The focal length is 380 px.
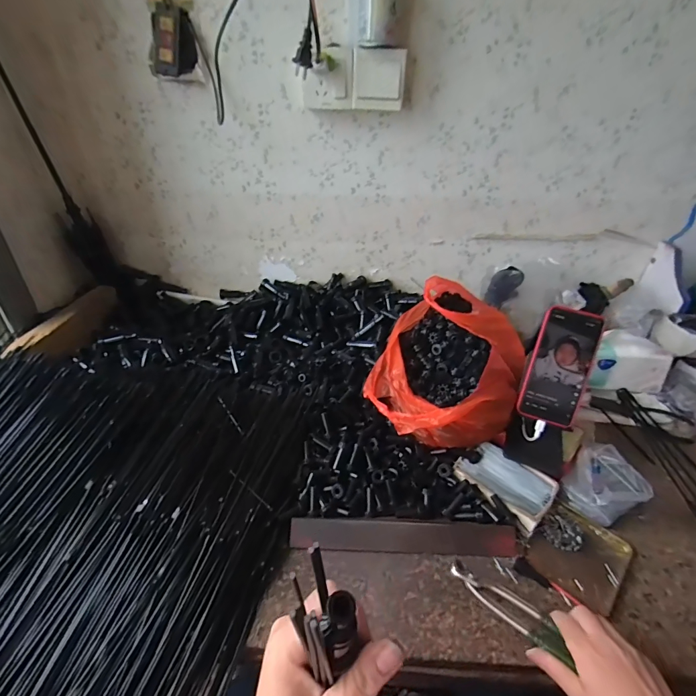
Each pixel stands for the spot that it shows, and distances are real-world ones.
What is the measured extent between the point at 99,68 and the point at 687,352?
3.923 feet

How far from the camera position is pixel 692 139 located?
685mm

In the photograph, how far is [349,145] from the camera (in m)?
0.74

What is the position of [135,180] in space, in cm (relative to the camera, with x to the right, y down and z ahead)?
(-44.4, -35.0, 80.2)

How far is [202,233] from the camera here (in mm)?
847

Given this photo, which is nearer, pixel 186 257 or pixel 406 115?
pixel 406 115

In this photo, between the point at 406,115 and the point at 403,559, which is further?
the point at 406,115

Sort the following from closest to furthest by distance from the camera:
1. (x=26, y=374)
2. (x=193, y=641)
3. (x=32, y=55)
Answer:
(x=193, y=641), (x=26, y=374), (x=32, y=55)

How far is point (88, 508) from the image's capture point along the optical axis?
46.8 cm

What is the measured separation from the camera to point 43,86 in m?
0.70

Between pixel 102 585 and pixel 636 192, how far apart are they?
3.492 ft

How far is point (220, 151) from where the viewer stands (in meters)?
0.76

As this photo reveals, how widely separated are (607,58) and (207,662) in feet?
3.35

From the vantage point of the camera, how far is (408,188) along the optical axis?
2.537ft

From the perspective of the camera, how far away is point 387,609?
1.435 feet

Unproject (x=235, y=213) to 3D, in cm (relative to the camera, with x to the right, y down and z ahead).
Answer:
(-23.9, -28.5, 81.5)

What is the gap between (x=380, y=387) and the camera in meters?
0.63

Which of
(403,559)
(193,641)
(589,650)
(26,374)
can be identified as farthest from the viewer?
(26,374)

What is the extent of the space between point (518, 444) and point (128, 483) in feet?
1.80

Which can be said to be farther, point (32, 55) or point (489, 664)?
point (32, 55)

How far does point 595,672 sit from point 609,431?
1.487 ft

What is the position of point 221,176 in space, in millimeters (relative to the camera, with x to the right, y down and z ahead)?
(-256, -347, 779)

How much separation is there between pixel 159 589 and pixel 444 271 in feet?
2.46
